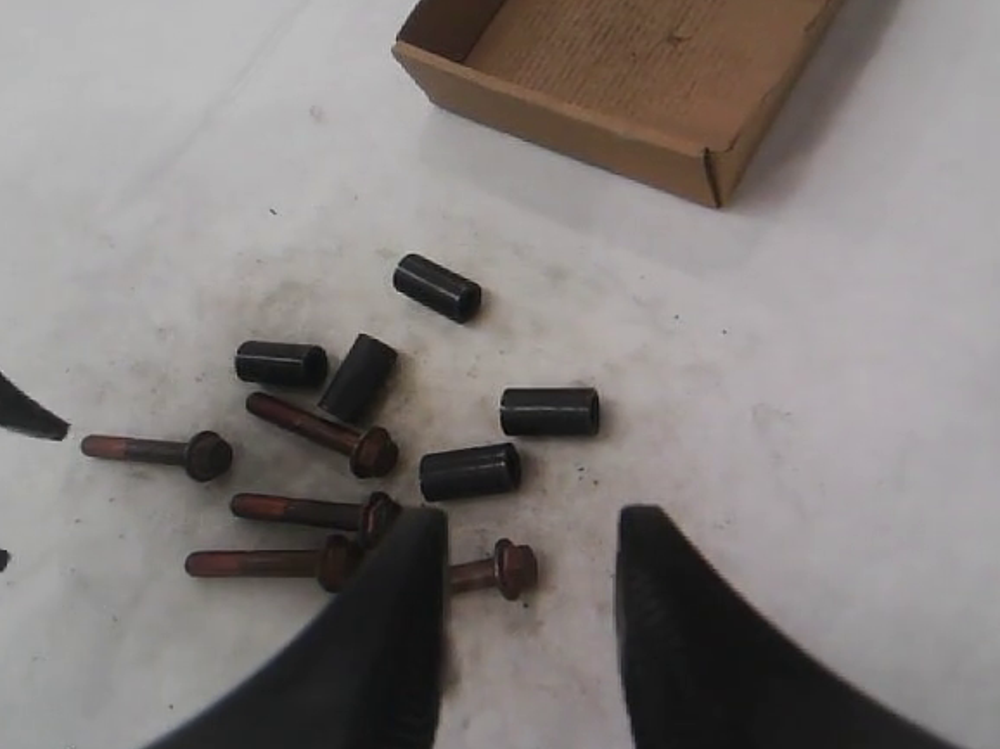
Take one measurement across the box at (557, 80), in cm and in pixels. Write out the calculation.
Real size ≈ 15.9 cm
Endpoints: (416, 80), (794, 80)
Apparent size = 794 − 416 = 378 px
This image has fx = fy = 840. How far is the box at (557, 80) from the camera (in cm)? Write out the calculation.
Depth = focal length × real size / apparent size = 840 × 15.9 / 378 = 35.3 cm
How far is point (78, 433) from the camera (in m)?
0.38
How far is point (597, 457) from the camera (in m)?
0.30
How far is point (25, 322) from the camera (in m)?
0.42
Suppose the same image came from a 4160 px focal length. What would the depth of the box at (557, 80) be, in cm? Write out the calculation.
Depth = focal length × real size / apparent size = 4160 × 15.9 / 378 = 175.0 cm
